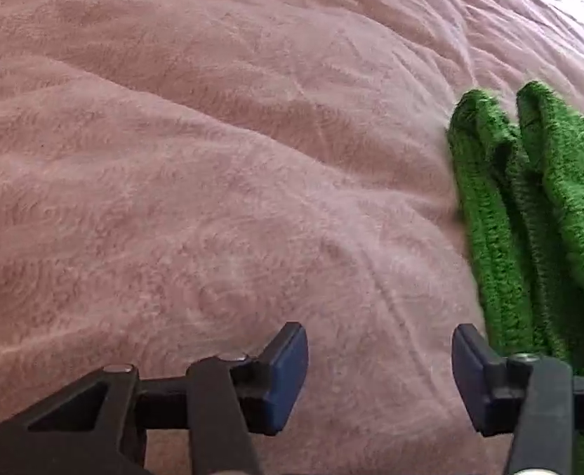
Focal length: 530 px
Q1. Does the surface at <251, 13> lie farther from the camera than the surface at <107, 17>?
A1. yep

Q2. From where this photo was taken, how far away is the surface at <7, 329>? (Unit: meters)
A2. 0.148 m

Q3. Would you say the surface at <133, 171> sits under 0.5 m away from the camera?
A3. yep

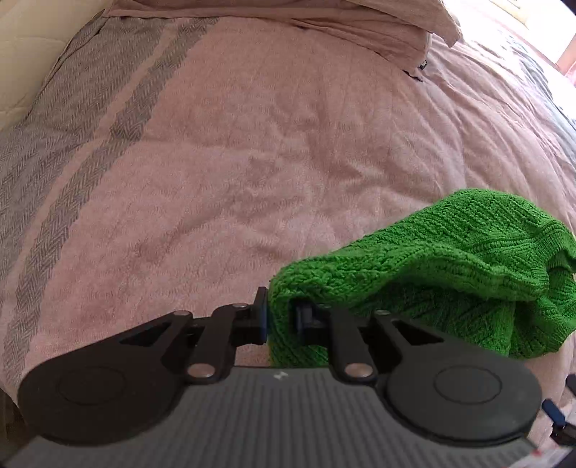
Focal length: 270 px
Q4. Does the surface at <339, 28> lie farther from the camera than the surface at <252, 135>?
A4. yep

Q5. From where this photo was taken, how far away is the surface at <210, 328>? (Unit: meters)
A5. 0.084 m

Q6. Would you say the surface at <137, 282> sits under 0.3 m away from the camera?
A6. yep

